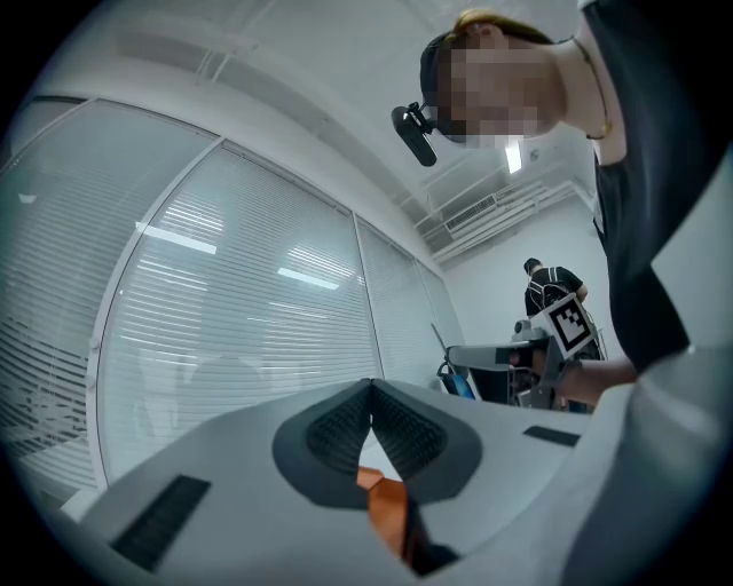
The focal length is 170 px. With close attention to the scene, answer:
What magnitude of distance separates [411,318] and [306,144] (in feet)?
6.14

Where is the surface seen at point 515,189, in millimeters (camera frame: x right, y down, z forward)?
(2390, -1662, 2030)

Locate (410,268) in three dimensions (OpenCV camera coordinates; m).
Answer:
(0.470, -0.260, 1.862)

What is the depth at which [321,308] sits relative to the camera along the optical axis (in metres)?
0.77

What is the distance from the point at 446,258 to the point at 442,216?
29.61 inches

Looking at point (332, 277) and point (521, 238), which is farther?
point (521, 238)

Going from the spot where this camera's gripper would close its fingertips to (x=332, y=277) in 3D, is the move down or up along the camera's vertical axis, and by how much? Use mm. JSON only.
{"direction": "up", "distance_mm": 131}

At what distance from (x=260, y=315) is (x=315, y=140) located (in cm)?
198.1

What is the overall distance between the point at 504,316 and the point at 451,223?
5.372 ft

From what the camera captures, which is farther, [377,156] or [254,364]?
[377,156]

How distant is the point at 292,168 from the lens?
3.186ft

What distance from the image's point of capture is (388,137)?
5.285 ft

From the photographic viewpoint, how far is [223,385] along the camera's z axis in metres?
0.38

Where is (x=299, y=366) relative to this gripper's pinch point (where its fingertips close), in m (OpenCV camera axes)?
(-0.262, 0.226, 0.478)

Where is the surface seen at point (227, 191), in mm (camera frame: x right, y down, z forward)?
(-651, -466, 600)

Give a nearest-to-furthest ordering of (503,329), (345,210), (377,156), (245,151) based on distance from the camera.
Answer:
(245,151)
(345,210)
(377,156)
(503,329)

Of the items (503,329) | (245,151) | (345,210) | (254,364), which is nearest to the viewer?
(254,364)

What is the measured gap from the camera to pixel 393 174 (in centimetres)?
200.9

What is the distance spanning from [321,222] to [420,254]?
1712 millimetres

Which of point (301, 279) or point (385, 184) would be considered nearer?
point (301, 279)

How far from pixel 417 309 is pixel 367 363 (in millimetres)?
875

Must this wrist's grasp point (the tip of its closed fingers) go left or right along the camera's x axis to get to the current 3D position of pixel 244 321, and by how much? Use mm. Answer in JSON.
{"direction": "left", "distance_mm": 424}

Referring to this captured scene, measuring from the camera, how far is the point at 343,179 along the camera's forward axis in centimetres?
150.9

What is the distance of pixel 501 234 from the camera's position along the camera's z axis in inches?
99.72

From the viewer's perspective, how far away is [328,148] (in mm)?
1612

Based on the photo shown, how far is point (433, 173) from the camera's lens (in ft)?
6.84

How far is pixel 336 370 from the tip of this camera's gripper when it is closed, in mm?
665
